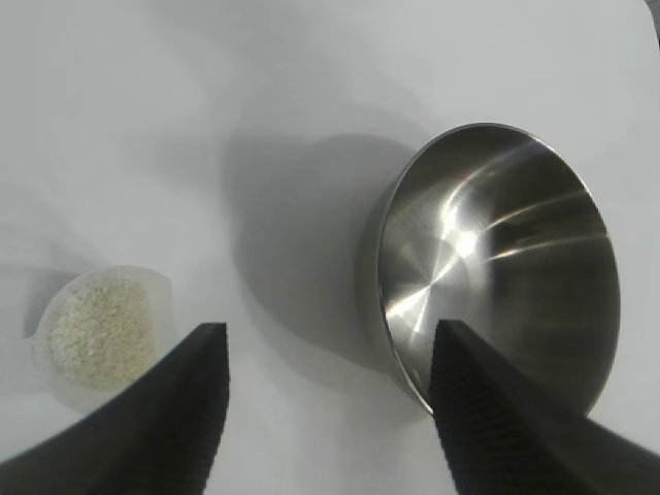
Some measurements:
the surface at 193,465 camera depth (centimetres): 9.7
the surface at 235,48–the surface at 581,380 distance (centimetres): 32.5
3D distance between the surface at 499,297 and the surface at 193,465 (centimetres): 33.4
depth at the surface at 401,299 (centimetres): 39.5
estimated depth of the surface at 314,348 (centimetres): 36.6
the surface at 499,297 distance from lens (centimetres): 39.6
